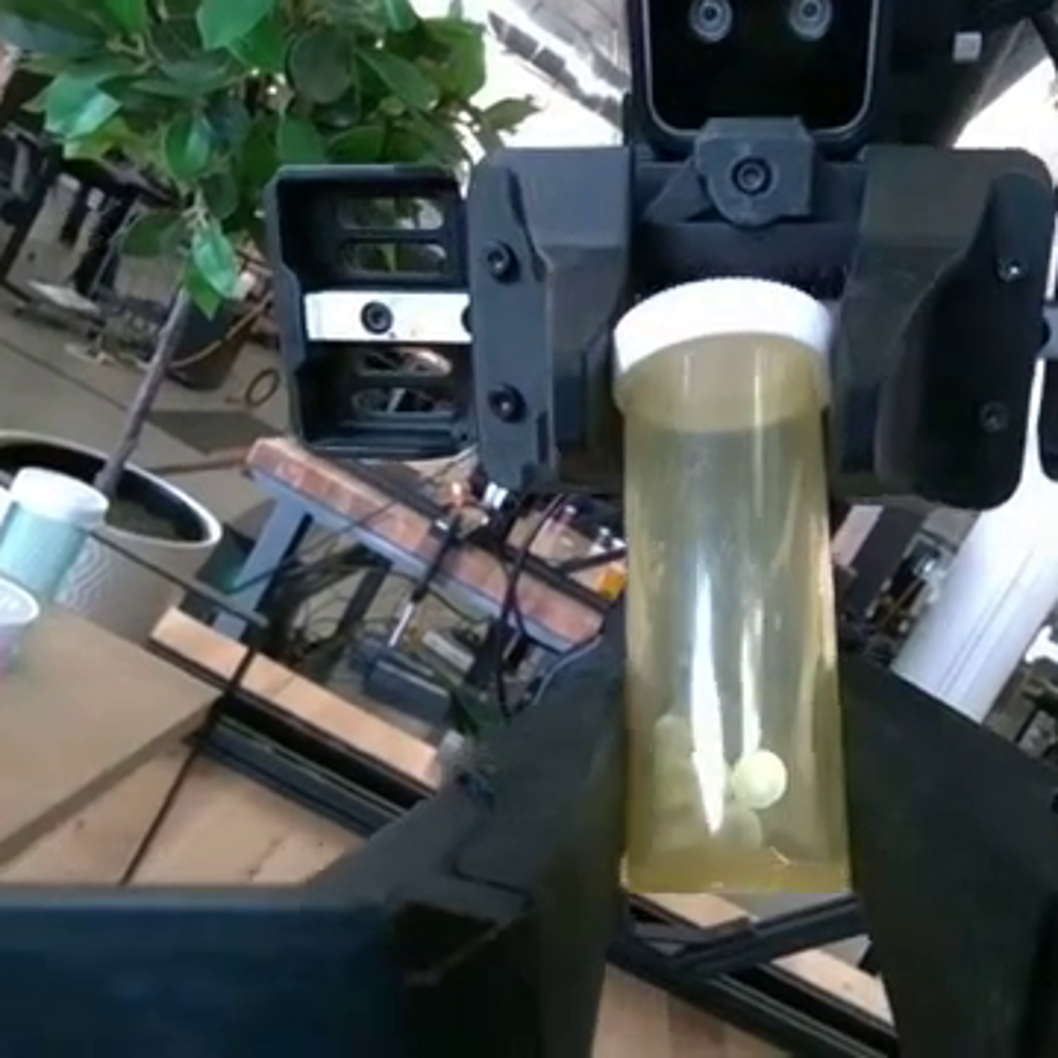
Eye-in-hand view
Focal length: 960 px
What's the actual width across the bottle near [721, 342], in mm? ~21 millimeters
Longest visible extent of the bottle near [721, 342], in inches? ~2.6 inches
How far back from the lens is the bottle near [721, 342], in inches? ~4.2 inches
